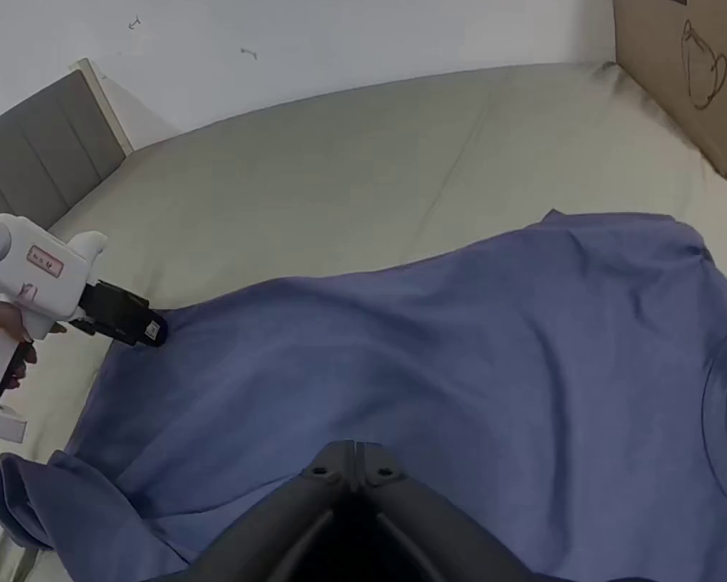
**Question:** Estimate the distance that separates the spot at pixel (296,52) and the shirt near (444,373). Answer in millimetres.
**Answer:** 960 millimetres

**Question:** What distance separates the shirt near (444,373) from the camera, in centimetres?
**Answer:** 28.3 centimetres

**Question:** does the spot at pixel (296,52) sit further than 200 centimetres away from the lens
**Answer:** No

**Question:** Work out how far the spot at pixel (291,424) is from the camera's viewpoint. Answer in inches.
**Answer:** 11.2 inches

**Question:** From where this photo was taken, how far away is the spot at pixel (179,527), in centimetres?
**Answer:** 23.2 centimetres

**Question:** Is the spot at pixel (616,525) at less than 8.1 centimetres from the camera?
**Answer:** No

